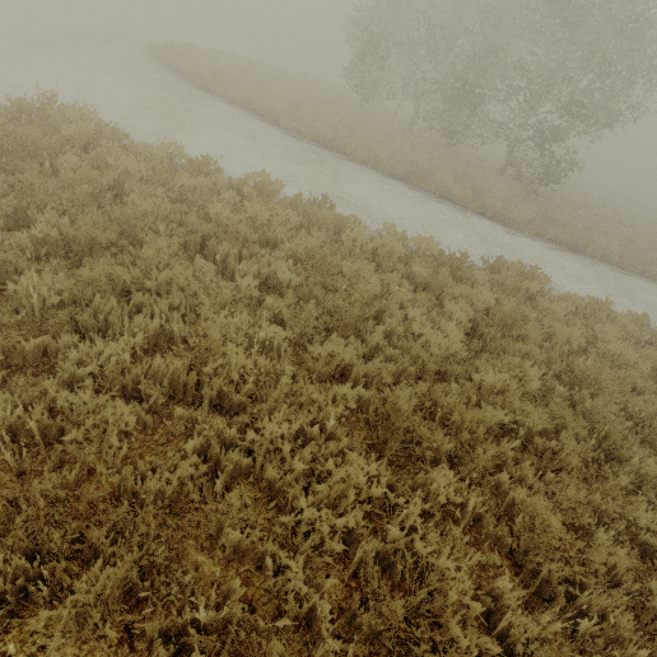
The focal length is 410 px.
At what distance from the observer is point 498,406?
15.7 ft

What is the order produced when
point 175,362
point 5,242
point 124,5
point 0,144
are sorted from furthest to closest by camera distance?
1. point 124,5
2. point 0,144
3. point 5,242
4. point 175,362

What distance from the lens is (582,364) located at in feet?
20.5

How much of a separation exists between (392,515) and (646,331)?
8819 millimetres

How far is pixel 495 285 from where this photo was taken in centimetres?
870

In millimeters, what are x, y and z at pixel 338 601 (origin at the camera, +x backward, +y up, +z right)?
(-3022, -1974, 71)

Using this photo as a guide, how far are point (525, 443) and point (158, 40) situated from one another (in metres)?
33.4

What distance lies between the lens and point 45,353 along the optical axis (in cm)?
398

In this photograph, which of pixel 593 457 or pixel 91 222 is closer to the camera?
pixel 91 222

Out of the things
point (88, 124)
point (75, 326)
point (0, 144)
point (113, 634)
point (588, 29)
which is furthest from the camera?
point (588, 29)

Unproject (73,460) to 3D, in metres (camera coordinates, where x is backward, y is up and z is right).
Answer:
(-3.27, -1.03, -2.01)

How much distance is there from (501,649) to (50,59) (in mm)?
19357

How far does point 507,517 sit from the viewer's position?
3905 millimetres

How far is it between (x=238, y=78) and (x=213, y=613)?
2217 centimetres

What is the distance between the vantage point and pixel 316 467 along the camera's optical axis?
3547 millimetres

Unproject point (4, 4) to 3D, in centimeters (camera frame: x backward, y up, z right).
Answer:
(-1948, 1577, -1572)

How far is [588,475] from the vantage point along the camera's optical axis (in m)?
5.16

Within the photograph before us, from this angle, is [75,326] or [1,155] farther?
[1,155]

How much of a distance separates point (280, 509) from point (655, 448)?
553cm

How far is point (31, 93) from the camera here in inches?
410

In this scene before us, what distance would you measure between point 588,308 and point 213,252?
26.4ft

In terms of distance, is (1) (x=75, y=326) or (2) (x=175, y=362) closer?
(2) (x=175, y=362)

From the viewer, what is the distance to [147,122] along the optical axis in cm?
1167
